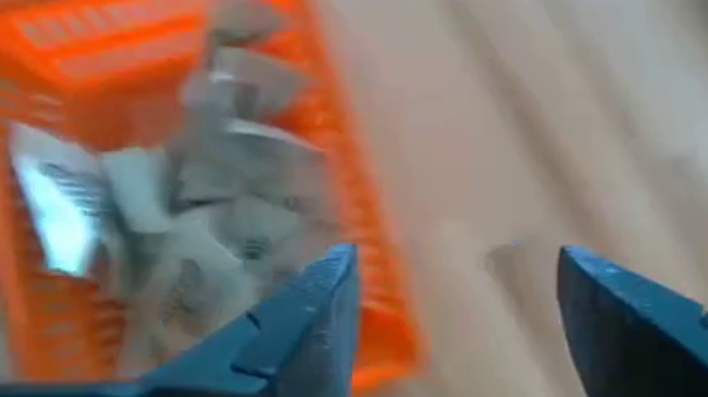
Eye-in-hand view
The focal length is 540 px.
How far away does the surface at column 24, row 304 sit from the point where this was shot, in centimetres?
16.8 cm
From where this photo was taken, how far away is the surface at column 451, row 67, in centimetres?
24.5 cm
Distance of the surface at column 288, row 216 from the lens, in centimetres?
21.7 cm
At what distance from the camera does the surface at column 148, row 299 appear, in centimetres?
21.2 cm
